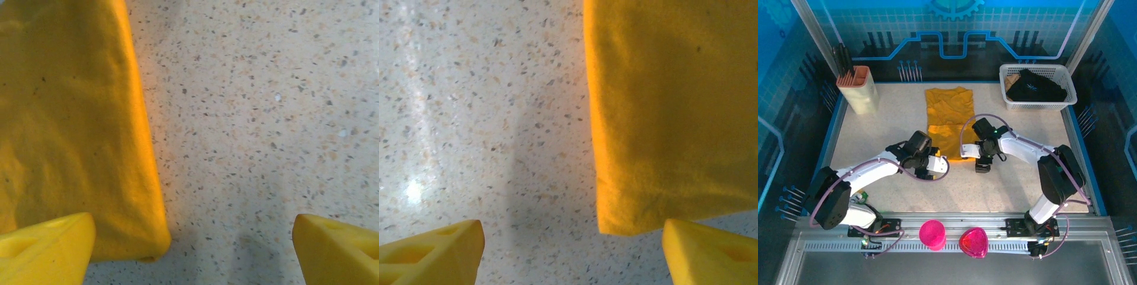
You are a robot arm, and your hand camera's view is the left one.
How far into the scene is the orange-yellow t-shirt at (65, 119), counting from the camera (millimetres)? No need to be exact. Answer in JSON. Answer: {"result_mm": 193}
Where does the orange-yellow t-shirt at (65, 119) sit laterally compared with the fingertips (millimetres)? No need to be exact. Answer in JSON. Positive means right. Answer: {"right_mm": -108}
